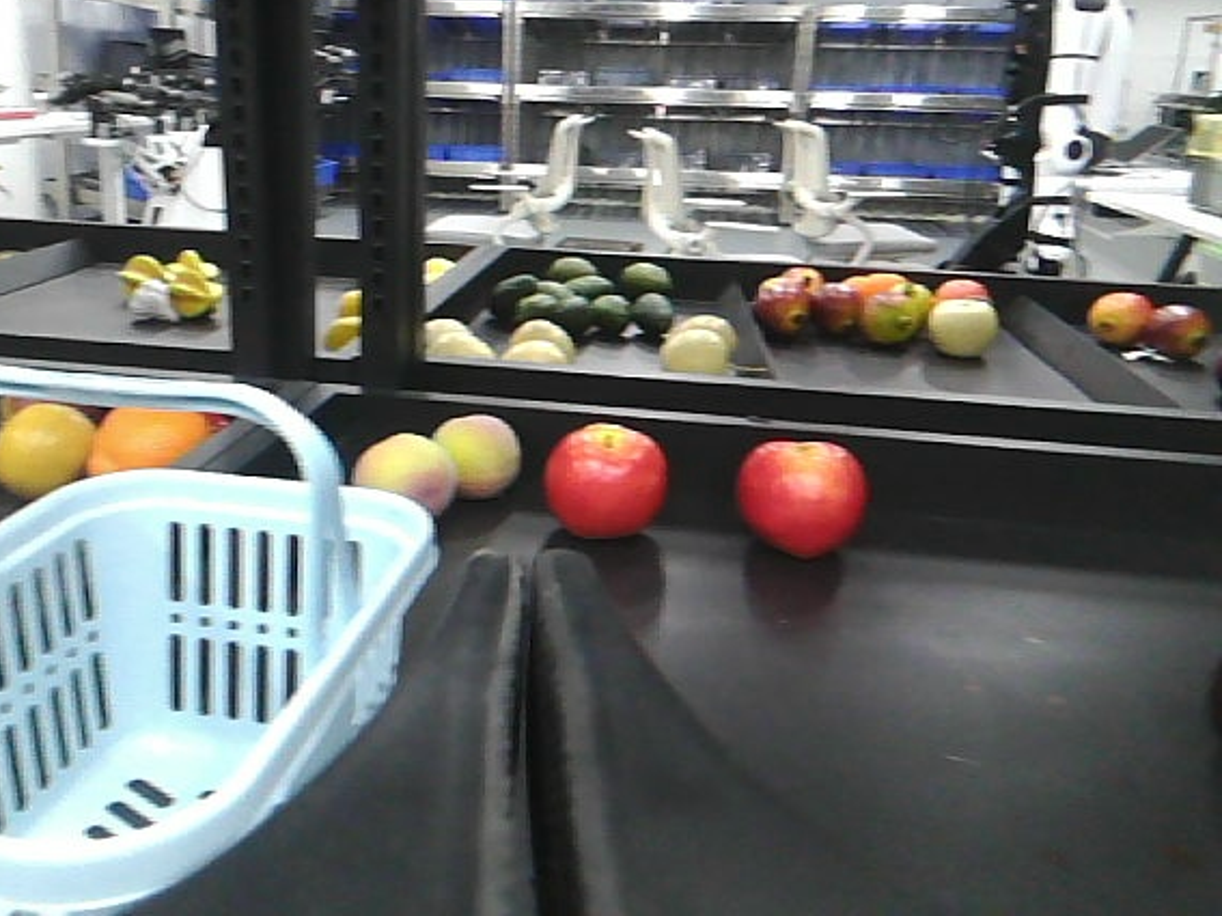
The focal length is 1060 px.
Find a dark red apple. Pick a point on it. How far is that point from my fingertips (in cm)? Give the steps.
Where the fingertips would meet: pixel (528, 629), depth ≈ 12.0 cm
Dark red apple: pixel (1175, 332), depth ≈ 140.1 cm
Ahead = object depth - fingertip depth = 140.1 - 12.0 = 128.1 cm
Right of the fingertips ≈ 84.5 cm
Down from the fingertips ≈ -7.0 cm
Straight-line distance = √(ahead² + right² + down²) = √(128.1² + 84.5² + (-7.0)²) = 153.6 cm
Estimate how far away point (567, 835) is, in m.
0.075
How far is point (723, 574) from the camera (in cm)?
80.2
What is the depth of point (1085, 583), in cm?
80.1
